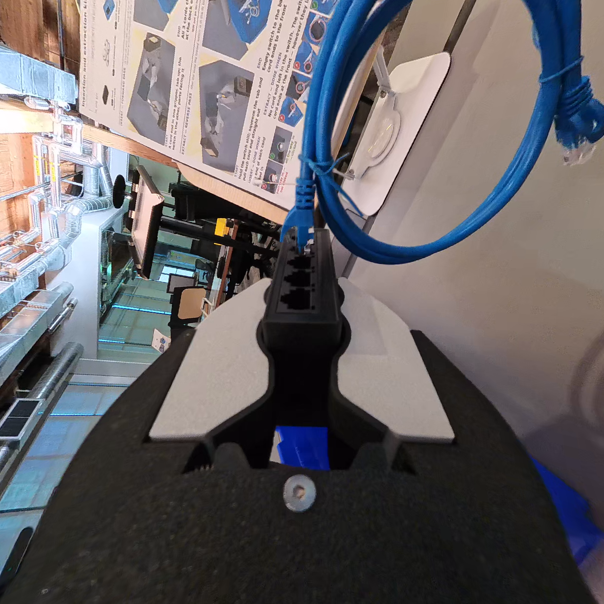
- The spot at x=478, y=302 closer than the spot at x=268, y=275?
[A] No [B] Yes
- B
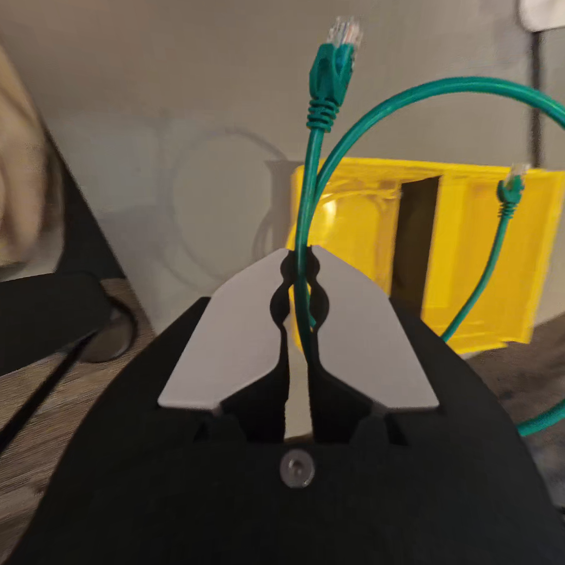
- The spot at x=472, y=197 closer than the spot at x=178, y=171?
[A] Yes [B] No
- B
